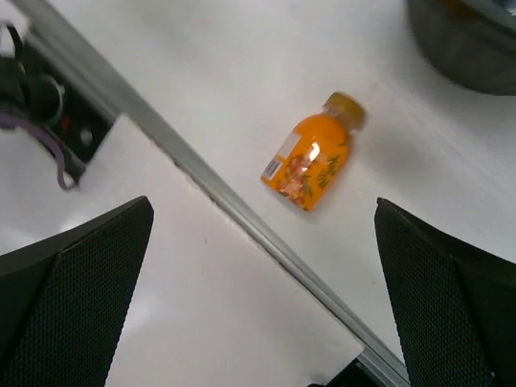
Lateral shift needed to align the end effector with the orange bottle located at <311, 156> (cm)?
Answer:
Right 3.7 centimeters.
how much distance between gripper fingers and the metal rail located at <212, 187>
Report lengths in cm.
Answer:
About 31.9 centimeters.
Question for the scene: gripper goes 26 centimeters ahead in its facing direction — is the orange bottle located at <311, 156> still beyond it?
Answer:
Nope.
